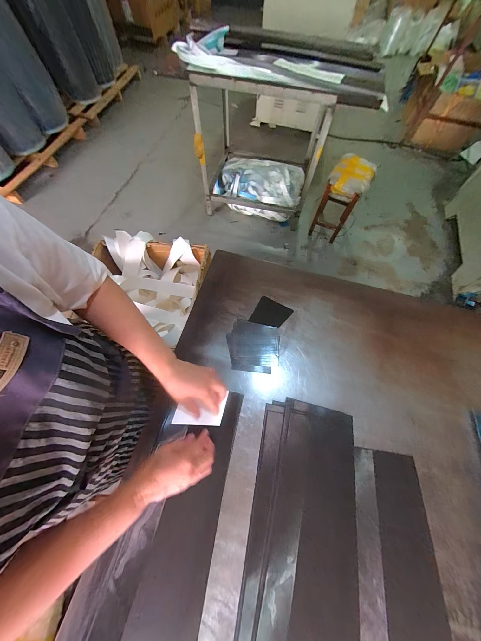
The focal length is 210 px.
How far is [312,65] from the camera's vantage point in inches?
44.92

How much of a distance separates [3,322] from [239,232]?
172.8cm

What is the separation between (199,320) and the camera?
0.573 m

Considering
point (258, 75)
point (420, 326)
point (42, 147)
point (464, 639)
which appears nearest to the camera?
point (464, 639)

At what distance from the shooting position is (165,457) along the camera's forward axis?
1.163ft

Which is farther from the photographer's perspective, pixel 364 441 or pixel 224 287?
pixel 224 287

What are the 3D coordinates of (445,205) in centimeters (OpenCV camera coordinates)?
(167.4, -93.3, 169.5)

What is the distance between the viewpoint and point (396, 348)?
550mm

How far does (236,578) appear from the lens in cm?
37.7

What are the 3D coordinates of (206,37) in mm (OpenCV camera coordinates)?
(-176, -1489, 1121)

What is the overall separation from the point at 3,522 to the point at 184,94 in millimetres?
2868

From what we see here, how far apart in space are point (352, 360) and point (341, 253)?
137.8 cm

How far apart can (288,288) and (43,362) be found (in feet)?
1.779

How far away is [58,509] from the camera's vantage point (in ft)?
1.038

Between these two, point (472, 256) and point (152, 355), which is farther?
point (472, 256)

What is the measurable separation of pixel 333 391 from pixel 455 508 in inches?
12.10

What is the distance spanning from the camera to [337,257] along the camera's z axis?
1.637 metres

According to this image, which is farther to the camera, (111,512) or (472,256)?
(472,256)

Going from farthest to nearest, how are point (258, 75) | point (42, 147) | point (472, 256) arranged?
point (42, 147) > point (472, 256) > point (258, 75)

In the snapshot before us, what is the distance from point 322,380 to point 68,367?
19.20 inches

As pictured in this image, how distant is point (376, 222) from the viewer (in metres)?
1.711

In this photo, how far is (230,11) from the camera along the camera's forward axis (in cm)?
167.1

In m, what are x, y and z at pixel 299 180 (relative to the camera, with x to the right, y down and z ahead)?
(0.432, -1.004, 1.513)
